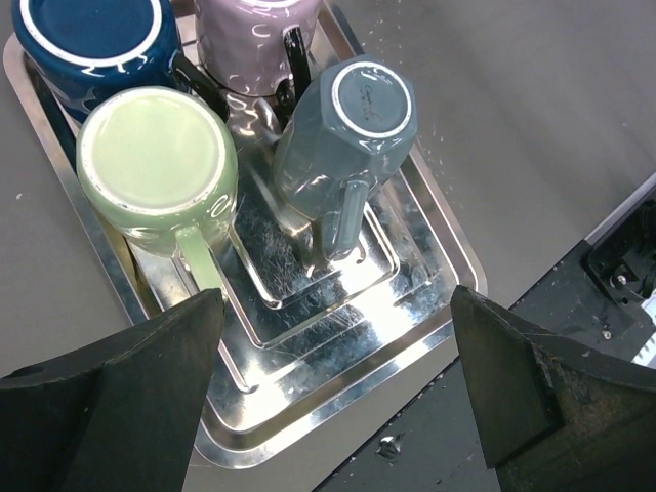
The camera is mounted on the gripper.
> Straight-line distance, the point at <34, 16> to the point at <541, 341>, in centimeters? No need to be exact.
It comes to 28cm.
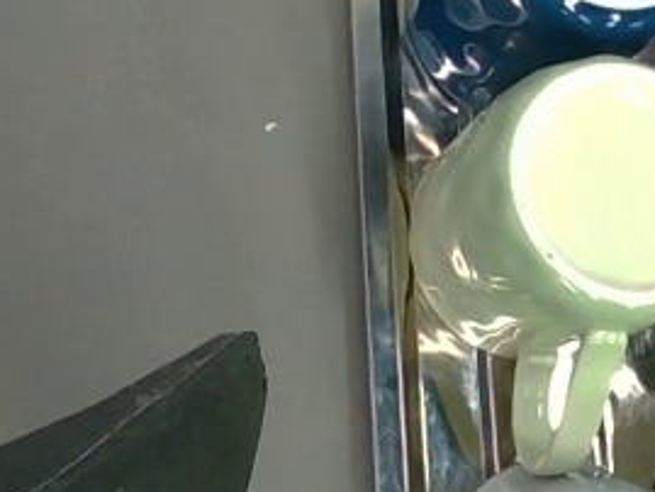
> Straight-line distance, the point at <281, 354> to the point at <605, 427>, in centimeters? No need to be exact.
It comes to 12cm.
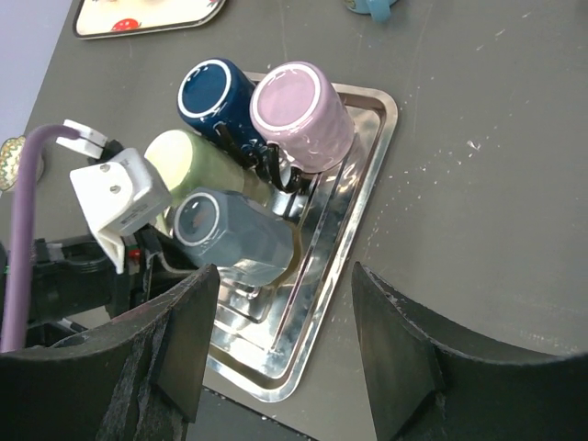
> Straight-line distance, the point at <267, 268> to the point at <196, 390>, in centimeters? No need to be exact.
It comes to 23cm.
